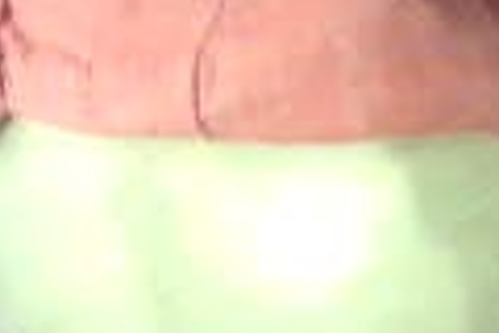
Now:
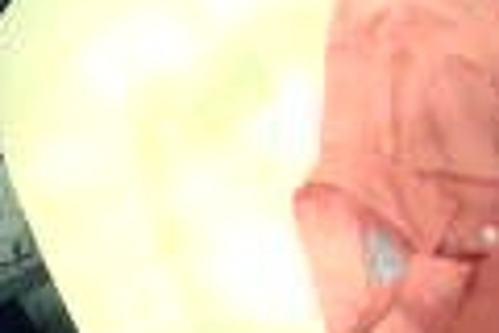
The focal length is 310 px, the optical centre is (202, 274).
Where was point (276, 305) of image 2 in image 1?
[63, 257]
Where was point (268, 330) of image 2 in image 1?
[79, 308]
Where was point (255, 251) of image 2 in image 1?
[6, 167]
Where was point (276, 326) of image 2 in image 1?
[83, 298]
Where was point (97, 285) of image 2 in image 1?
out of view
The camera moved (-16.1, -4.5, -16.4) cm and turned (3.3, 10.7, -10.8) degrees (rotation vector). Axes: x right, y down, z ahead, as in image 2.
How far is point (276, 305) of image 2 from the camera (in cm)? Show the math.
Match in image 1: (63, 257)
Lens distortion: too large to triangulate
Estimated depth ≈ 29.2 cm
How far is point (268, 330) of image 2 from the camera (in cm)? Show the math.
Match in image 1: (79, 308)
Lens distortion: too large to triangulate
Estimated depth ≈ 30.4 cm
